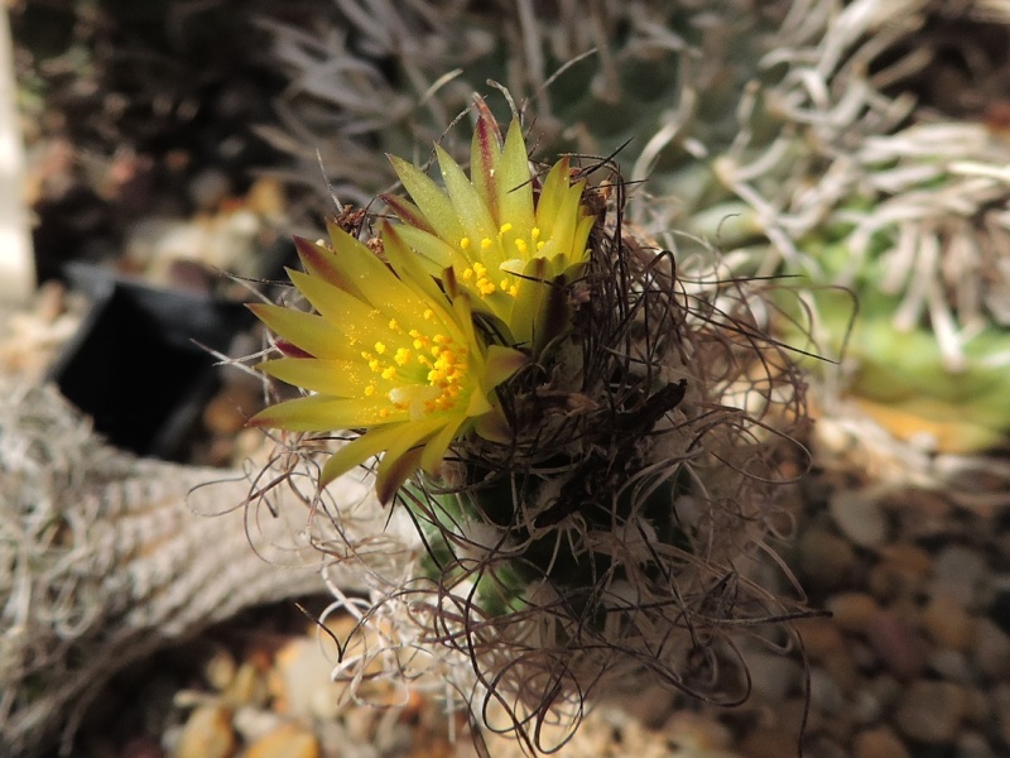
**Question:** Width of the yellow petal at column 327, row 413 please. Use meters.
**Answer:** 0.003 m

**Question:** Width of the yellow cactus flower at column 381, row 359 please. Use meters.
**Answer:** 0.024 m

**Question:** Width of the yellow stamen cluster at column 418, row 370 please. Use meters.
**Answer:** 0.010 m

